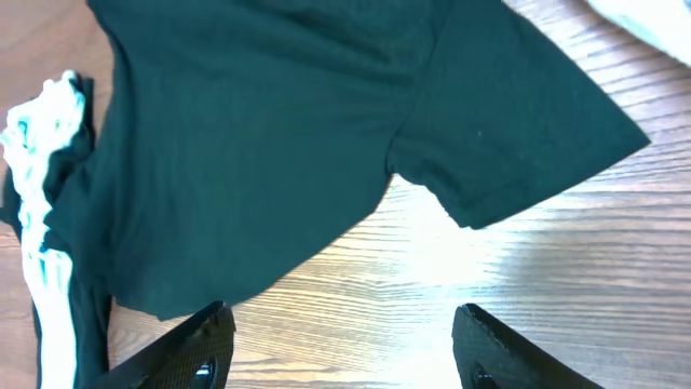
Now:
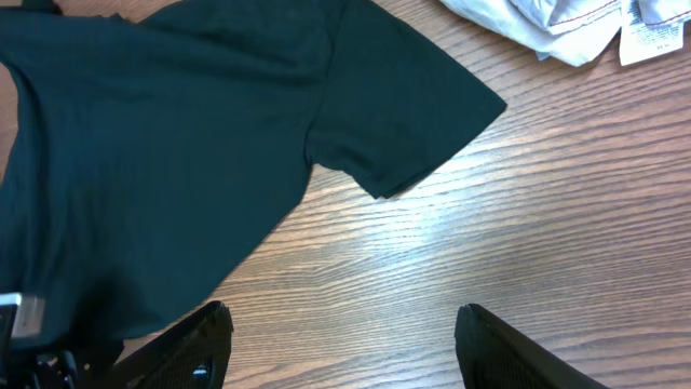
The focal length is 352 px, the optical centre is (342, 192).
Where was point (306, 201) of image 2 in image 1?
[380, 211]
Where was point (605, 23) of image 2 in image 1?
out of view
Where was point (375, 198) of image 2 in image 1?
[460, 226]
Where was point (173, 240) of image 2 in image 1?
[241, 224]
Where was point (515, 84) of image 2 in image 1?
[667, 115]
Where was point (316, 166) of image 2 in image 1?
[396, 176]
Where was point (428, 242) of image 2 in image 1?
[512, 283]
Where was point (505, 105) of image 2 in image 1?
[647, 140]
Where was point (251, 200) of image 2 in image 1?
[322, 199]
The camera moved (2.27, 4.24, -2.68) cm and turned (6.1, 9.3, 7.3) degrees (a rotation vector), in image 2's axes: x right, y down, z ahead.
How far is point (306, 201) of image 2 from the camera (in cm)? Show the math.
In image 1: (380, 211)
Lens distortion: small
Without the rotation = (380, 211) rotated by (-6.1, -9.3, -7.3) degrees = (327, 247)
Disparity in y = 247 - 201 = 46 px
Pixels from centre = 247 - 192 = 55 px
Depth = (focal length × move down - pixels from centre × move ahead) / disparity = (352 × 4.24 - 55 × (-2.68)) / 46 = (1492.48 - (-147.4)) / 46 = 1639.88 / 46 = 35.6 cm
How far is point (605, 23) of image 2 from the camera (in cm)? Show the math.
In image 1: out of view, so can't triangulate
Depth ≈ 24.1 cm
